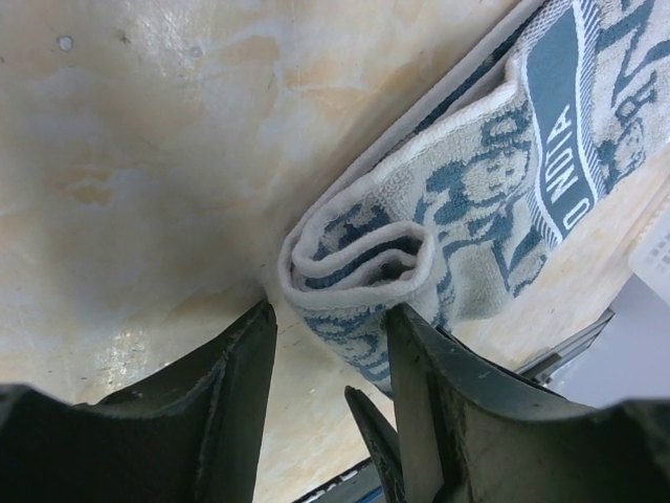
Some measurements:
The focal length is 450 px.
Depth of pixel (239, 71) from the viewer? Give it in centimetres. around 9.7 centimetres
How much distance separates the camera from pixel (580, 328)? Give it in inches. around 24.2 inches
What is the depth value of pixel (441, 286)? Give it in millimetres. around 186 millimetres
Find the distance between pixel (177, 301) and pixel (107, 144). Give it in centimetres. around 5.0 centimetres
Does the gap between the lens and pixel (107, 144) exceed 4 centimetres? yes
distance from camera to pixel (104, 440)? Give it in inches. around 1.7 inches
